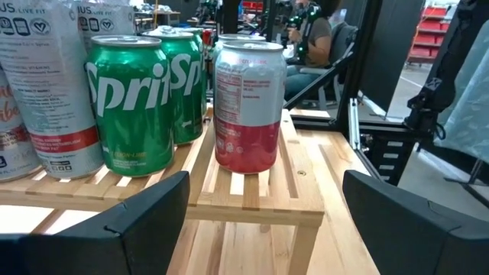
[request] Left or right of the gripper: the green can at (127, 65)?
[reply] Left, as far as I can tell.
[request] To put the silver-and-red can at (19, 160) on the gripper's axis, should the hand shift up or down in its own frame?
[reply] The gripper should go down.
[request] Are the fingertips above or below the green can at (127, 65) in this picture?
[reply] The fingertips appear below the green can at (127, 65) in the picture.
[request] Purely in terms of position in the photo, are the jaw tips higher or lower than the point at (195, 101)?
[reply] In the photo, the jaw tips appear lower than the point at (195, 101).
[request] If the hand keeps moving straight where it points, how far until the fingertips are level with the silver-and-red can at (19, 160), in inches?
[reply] 4.1 inches in the pointing direction.
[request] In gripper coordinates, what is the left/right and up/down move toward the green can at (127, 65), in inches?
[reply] Move 4.0 inches to the left and 1.7 inches up.
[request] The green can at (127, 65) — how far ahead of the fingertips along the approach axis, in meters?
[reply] 0.100 meters more.
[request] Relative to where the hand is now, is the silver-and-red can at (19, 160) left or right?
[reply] Left, judging by the image.
